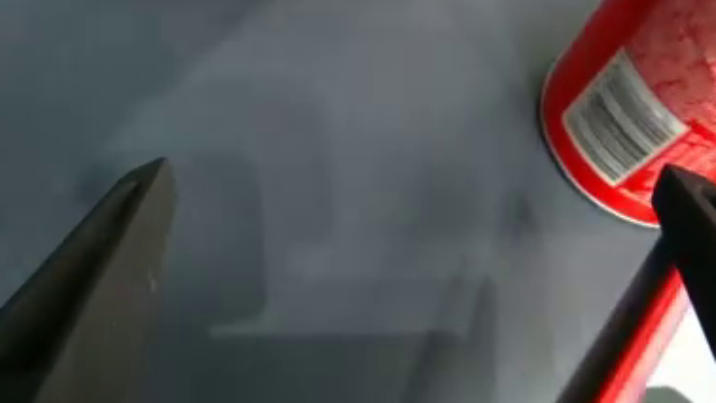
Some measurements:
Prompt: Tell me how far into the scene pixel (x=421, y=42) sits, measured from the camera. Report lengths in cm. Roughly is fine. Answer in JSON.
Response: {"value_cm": 19}

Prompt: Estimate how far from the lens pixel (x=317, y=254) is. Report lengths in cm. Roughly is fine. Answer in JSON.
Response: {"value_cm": 16}

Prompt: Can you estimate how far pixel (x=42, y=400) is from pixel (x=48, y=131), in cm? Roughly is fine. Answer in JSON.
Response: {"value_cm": 11}

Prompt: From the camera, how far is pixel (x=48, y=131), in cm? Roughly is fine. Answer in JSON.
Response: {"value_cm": 17}

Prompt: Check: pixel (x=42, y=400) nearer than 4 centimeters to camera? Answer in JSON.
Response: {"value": false}

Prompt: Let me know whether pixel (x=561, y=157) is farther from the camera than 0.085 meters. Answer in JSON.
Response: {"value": true}

